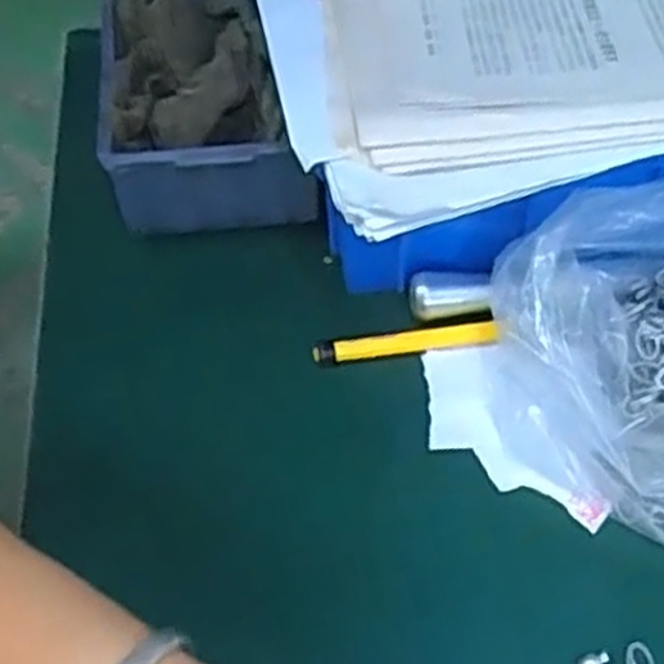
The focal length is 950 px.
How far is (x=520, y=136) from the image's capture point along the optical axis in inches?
13.63

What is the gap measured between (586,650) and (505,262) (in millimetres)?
159

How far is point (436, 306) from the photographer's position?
1.373ft

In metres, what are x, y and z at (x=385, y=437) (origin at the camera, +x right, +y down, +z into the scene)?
(0.023, 0.044, 0.397)

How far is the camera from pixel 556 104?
0.35 metres

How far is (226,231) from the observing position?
46.9cm

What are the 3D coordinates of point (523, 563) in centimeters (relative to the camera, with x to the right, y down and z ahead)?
(7.4, 9.0, 35.8)

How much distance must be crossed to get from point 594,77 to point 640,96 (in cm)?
2.0

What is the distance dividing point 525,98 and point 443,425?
0.447 ft

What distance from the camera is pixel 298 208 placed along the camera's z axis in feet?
1.51

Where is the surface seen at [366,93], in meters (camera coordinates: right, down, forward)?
(0.014, -0.090, 0.364)

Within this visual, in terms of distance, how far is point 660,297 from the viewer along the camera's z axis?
0.40 m

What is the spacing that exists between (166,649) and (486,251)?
0.23 m

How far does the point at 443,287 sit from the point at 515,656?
163mm

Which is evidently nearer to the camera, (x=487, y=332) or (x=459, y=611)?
(x=459, y=611)

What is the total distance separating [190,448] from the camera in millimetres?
408

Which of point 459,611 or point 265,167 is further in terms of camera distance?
point 265,167

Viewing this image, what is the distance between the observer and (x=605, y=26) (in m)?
0.38

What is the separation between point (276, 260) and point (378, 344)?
0.07m

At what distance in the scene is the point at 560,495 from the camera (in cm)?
37.4
